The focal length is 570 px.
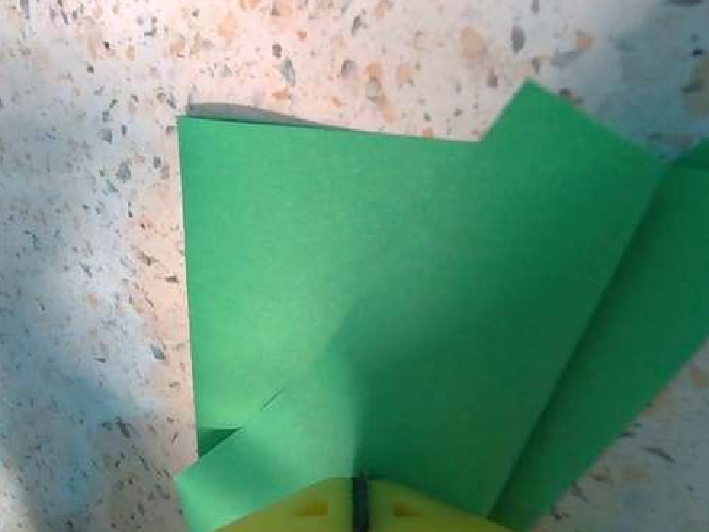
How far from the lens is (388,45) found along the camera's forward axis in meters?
0.07

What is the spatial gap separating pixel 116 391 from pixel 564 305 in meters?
0.10

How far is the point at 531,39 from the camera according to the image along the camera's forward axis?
0.207 feet

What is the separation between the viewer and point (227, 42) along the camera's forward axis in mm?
85

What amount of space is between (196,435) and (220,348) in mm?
24

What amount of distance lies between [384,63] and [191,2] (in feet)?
0.11

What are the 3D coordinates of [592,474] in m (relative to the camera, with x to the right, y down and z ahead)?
(0.031, 0.027, 0.071)

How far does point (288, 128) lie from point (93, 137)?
0.151 ft

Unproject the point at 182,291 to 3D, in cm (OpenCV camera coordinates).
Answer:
(-3.1, 0.5, 10.3)

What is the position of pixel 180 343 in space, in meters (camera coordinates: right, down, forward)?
(-0.033, 0.015, 0.107)

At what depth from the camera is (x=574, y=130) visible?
2.47 inches

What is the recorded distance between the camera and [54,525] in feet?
0.52

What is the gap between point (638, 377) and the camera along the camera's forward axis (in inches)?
2.55

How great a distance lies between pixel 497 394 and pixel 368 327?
0.02m

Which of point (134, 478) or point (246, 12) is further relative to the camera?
point (134, 478)

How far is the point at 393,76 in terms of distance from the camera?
7.3 centimetres

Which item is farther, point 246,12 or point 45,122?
point 45,122

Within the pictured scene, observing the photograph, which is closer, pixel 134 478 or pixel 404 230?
pixel 404 230

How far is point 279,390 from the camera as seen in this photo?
95 millimetres

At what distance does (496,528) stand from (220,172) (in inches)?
2.55

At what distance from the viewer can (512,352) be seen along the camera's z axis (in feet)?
0.23
